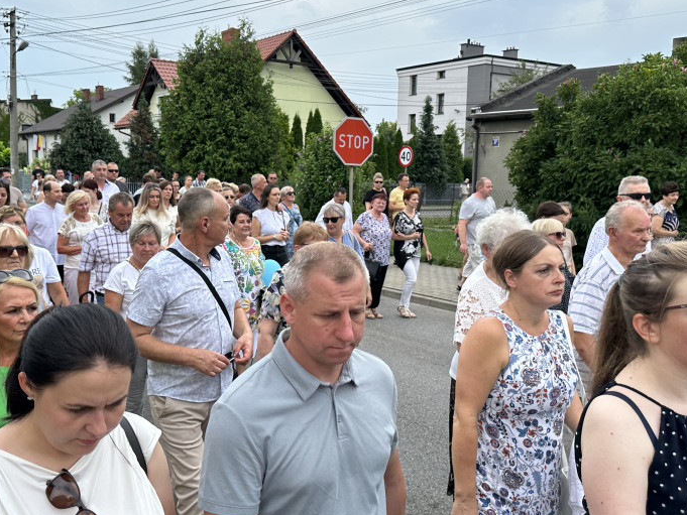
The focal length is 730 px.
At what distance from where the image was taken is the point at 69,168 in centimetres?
4585

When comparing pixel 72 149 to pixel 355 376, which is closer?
pixel 355 376

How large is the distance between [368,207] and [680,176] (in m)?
5.88

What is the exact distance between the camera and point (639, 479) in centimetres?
198

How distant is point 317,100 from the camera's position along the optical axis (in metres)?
47.7

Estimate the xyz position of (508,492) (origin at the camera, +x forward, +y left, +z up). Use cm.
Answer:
(302, -67, -96)

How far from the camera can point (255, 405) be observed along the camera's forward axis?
6.55ft

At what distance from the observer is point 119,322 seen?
6.56 ft

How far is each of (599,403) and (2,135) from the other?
74.1m

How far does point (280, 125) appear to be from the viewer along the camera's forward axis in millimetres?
31634

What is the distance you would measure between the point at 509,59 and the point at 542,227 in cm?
6782

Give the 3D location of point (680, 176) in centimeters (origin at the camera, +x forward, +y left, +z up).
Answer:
(1305, -585, 141)

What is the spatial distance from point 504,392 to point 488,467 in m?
0.35

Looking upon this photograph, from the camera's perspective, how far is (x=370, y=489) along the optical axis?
2.13 meters

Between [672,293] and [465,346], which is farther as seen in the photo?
[465,346]

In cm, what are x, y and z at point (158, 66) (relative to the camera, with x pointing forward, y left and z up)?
(4375, 1123, 1165)

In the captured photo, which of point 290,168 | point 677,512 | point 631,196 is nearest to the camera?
point 677,512

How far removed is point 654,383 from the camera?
2158mm

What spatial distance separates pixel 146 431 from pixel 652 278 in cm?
159

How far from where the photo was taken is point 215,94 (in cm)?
2838

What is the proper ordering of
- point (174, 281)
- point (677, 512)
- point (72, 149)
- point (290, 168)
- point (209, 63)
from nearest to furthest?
point (677, 512) < point (174, 281) < point (209, 63) < point (290, 168) < point (72, 149)

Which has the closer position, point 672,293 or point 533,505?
point 672,293

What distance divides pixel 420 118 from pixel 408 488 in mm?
70417
